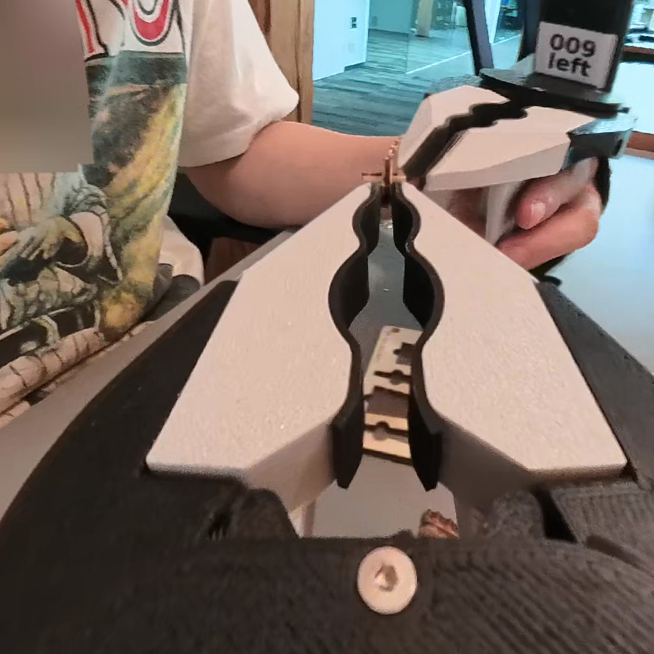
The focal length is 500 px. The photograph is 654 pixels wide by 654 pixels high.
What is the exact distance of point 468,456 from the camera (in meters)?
0.071

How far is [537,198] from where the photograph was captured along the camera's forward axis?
194 millimetres

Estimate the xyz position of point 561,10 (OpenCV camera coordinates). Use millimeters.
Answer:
(117, -157, 212)

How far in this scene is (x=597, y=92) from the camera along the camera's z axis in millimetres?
221

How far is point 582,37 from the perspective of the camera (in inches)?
8.44

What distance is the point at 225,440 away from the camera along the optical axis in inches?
2.87

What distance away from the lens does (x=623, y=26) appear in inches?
7.92

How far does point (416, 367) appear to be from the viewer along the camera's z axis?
0.079m

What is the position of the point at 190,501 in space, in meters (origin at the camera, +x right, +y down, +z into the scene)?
(-0.015, 0.020, 0.067)

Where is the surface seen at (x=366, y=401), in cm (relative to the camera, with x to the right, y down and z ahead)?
(2.2, 3.4, 25.8)

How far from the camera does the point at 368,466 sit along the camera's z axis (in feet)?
0.758

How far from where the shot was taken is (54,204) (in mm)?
288
